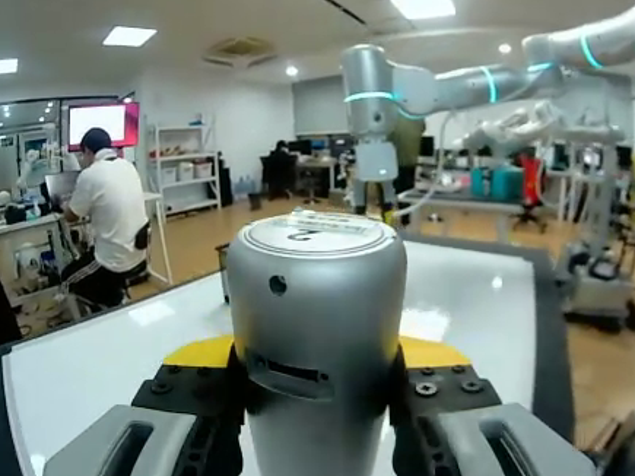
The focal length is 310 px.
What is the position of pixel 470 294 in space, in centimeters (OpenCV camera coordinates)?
(27.7, 10.8, 50.9)

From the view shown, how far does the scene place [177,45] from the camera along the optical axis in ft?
11.21

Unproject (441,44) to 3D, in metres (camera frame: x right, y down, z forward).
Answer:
(1.766, -2.691, 3.486)

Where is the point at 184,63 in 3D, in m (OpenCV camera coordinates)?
(-2.259, -2.855, 4.228)

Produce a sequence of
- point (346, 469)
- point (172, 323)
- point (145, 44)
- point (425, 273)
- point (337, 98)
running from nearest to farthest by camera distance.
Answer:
point (346, 469) < point (172, 323) < point (425, 273) < point (145, 44) < point (337, 98)

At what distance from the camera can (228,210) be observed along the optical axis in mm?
5001

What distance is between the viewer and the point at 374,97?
0.55 m

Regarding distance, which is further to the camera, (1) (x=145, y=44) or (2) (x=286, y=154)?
(2) (x=286, y=154)

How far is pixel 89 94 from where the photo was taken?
4.02 m

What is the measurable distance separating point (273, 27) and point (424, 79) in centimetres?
360.9

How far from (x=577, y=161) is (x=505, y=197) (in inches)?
154.28

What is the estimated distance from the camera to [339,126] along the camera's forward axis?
18.999 feet

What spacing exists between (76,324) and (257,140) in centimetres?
593.3

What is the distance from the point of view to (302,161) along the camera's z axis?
5790 mm

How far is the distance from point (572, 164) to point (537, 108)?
3781 mm

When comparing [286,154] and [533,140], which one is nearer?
[533,140]

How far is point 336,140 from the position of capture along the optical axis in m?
5.82

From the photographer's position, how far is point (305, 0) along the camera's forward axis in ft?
8.30

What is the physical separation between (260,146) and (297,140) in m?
0.76

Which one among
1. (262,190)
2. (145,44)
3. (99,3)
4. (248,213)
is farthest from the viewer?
(262,190)

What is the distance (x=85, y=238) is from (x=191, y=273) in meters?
1.40

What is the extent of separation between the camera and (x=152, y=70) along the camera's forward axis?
156.94 inches
